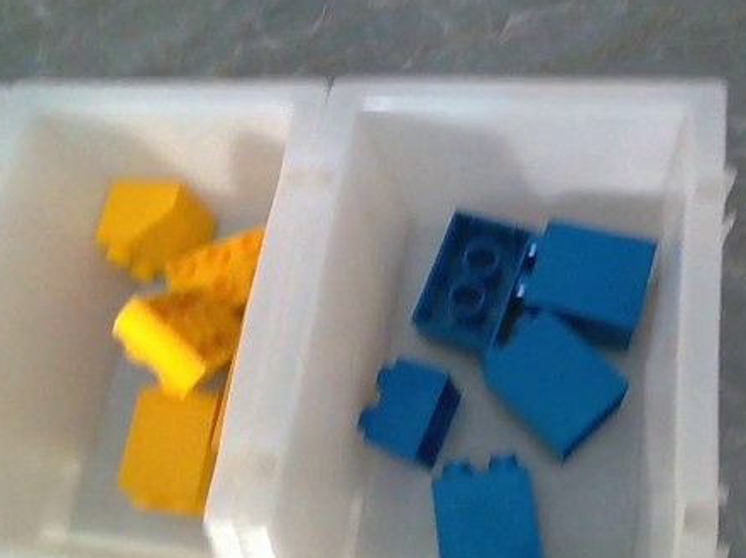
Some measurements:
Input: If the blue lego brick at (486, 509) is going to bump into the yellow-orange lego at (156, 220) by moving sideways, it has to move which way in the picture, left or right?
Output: left
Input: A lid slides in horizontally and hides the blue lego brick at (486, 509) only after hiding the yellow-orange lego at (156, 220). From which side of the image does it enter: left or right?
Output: left
